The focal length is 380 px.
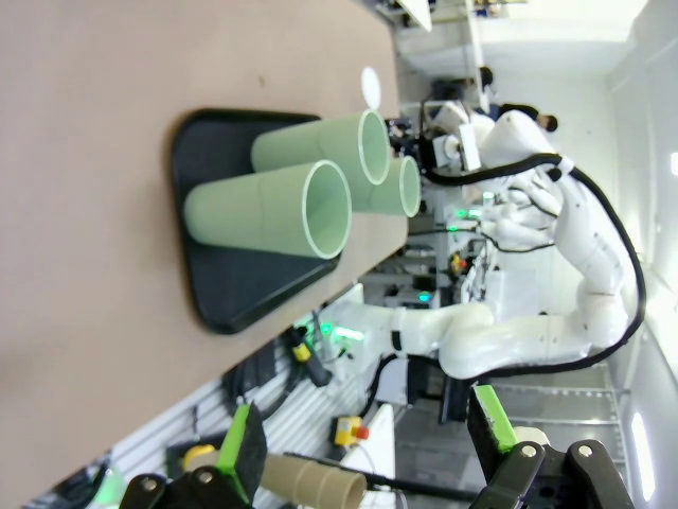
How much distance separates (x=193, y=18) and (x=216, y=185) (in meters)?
0.208

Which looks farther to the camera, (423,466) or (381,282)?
(423,466)

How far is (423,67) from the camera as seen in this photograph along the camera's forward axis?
3439 millimetres

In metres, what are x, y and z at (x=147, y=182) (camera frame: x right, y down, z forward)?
(-0.189, -0.077, 0.341)

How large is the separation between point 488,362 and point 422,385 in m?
2.190

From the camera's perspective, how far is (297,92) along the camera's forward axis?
0.554 meters

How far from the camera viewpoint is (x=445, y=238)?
214.6 centimetres

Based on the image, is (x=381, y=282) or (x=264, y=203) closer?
(x=264, y=203)

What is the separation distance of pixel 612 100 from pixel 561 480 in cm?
534.9

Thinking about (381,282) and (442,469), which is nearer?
(381,282)

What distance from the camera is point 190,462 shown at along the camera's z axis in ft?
1.662

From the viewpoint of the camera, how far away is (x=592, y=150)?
3988 millimetres

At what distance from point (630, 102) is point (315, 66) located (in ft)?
15.483

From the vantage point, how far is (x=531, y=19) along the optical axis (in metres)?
2.817

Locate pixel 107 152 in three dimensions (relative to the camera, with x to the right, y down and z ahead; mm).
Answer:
(-212, -99, 297)

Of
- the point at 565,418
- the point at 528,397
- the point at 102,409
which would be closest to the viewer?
the point at 102,409

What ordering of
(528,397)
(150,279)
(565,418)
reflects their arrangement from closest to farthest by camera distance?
(150,279) → (565,418) → (528,397)

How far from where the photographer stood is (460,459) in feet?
11.198

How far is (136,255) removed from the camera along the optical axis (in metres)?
0.335

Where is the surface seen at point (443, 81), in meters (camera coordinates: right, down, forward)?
(1.159, -2.031, 3.928)

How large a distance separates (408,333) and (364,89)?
1.840 feet

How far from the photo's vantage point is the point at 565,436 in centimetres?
334.7

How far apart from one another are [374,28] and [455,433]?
155.21 inches
